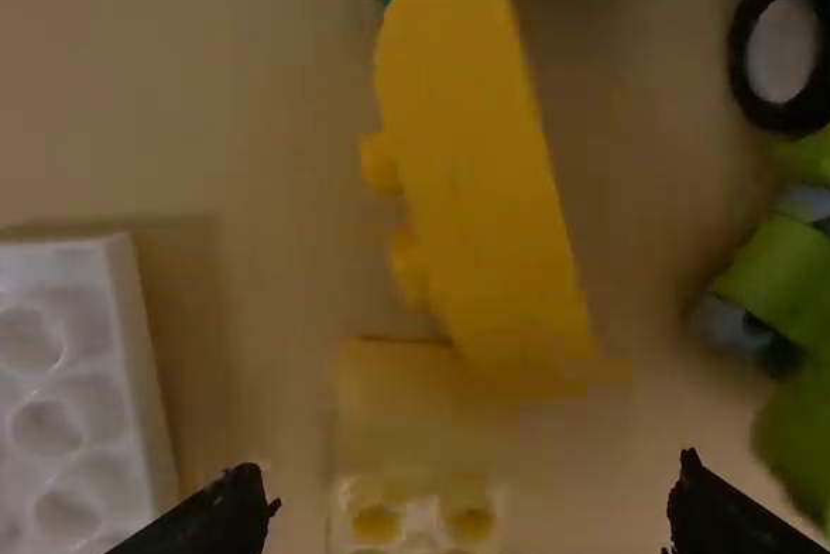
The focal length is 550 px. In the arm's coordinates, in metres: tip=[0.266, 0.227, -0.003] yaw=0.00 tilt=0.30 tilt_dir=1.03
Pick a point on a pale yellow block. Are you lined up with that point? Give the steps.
Pale yellow block: at (414, 553)
Where the gripper would land: (450, 442)
Offset right in the picture ≈ -0.009 m
Offset up in the picture ≈ -0.019 m
Picture right, in the arm's axes = (cos(yaw), sin(yaw)) = (cos(0.00), sin(0.00)) = (1.000, 0.000)
Picture up, in the arm's axes = (-sin(yaw), cos(yaw)) = (0.000, 1.000)
Move = offset right · picture right + offset up · picture up = -0.009 · (1.000, 0.000) + (-0.019) · (0.000, 1.000) = (-0.009, -0.019) m
New position = tip + move = (0.266, 0.227) + (-0.009, -0.019) = (0.257, 0.208) m
Distance to move = √((-0.009)² + (-0.019)²) = 0.021 m
Lined up (within 0.02 m)? 0.021 ≥ 0.02, so no
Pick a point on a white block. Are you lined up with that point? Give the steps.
White block: at (71, 403)
Where the gripper would land: (450, 442)
Offset right in the picture ≈ -0.070 m
Offset up in the picture ≈ 0.014 m
Picture right, in the arm's axes = (cos(yaw), sin(yaw)) = (cos(0.00), sin(0.00)) = (1.000, 0.000)
Picture up, in the arm's axes = (-sin(yaw), cos(yaw)) = (0.000, 1.000)
Move = offset right · picture right + offset up · picture up = -0.070 · (1.000, 0.000) + 0.014 · (0.000, 1.000) = (-0.070, 0.014) m
New position = tip + move = (0.266, 0.227) + (-0.070, 0.014) = (0.196, 0.241) m
Distance to move = √((-0.070)² + 0.014²) = 0.071 m
Lined up (within 0.02 m)? 0.071 ≥ 0.02, so no
